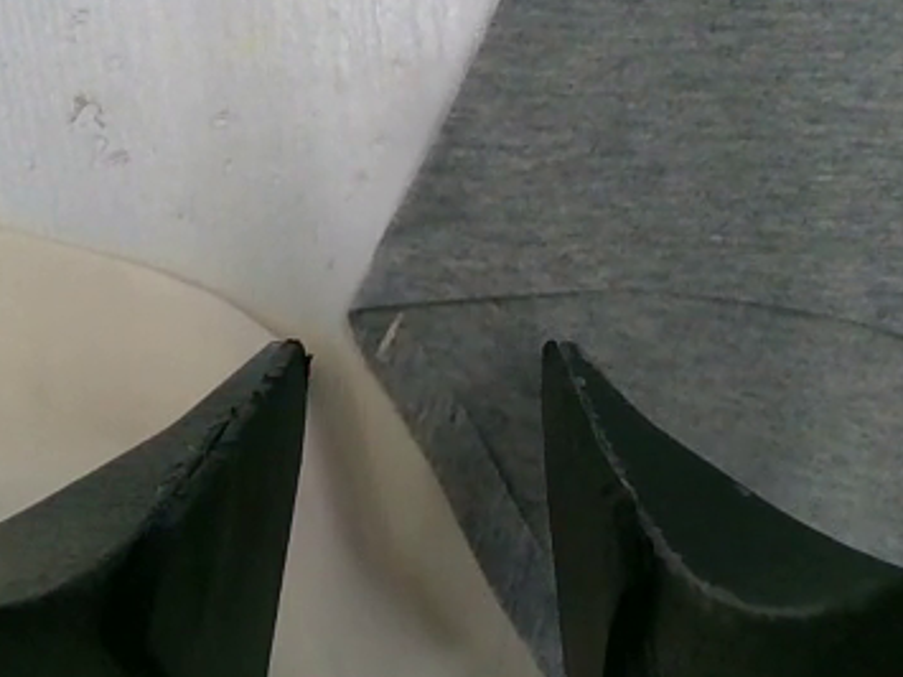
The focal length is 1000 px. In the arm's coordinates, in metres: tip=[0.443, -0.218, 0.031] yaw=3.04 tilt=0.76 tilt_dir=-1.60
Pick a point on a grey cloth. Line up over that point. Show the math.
Grey cloth: pixel (863, 120)
Spot straight below the gripper: (437, 335)
Gap right in the picture ≈ 0.068 m
Gap up in the picture ≈ 0.036 m
Picture right, in the arm's axes = (cos(yaw), sin(yaw)) = (cos(3.04), sin(3.04)) = (-0.995, 0.101)
Picture up, in the arm's axes = (-sin(yaw), cos(yaw)) = (-0.101, -0.995)
Move = gap right × picture right + gap up × picture up = 0.068 × (-0.995, 0.101) + 0.036 × (-0.101, -0.995) = (-0.071, -0.029) m
New position = tip + move = (0.443, -0.218) + (-0.071, -0.029) = (0.372, -0.247) m
Distance to move = √((-0.071)² + (-0.029)²) = 0.077 m
Lined up before the move (within 0.02 m)? 0.077 ≥ 0.02, so no
